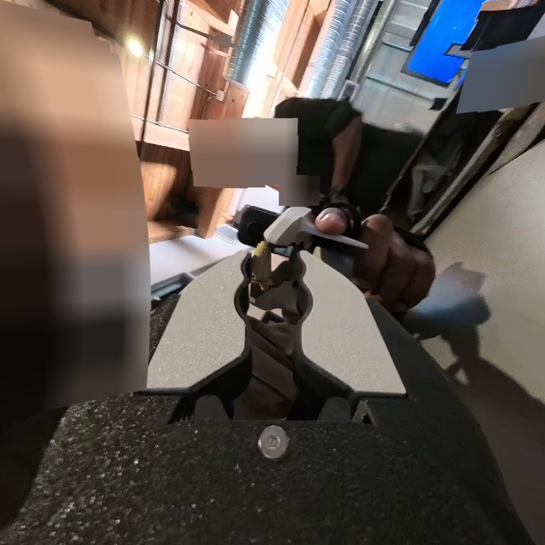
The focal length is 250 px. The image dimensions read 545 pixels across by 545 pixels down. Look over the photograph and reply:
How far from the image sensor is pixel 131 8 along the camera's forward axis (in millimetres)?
2038

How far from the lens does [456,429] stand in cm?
5.7

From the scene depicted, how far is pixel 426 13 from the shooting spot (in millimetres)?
4257

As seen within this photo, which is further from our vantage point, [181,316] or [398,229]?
[398,229]

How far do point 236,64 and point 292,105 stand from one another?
215.4 centimetres

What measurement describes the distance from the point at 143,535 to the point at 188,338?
4.3 cm

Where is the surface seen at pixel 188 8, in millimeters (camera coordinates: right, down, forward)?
(-829, -2583, 2391)

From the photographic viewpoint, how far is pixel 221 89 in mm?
3069

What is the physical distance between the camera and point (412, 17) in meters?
4.627

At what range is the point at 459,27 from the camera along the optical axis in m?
4.223

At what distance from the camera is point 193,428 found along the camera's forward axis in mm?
52

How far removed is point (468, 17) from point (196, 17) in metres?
4.772

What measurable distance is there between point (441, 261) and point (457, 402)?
256 mm

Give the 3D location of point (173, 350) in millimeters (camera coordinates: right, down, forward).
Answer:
(-29, 23, 73)

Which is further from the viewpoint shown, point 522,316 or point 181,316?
point 522,316

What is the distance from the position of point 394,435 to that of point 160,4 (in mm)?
2632

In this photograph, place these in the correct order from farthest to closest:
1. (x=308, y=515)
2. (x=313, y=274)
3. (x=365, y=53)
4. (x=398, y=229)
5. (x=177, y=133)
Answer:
(x=365, y=53) → (x=177, y=133) → (x=398, y=229) → (x=313, y=274) → (x=308, y=515)

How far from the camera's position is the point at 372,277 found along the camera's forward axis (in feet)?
0.599

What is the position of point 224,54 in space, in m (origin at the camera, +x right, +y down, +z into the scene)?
(-0.552, -2.471, 2.777)

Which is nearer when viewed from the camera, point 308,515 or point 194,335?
point 308,515

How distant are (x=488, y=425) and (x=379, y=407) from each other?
9.2 centimetres

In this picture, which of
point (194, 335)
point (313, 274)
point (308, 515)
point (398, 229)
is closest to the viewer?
point (308, 515)

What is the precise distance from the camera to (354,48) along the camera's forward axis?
4293 millimetres
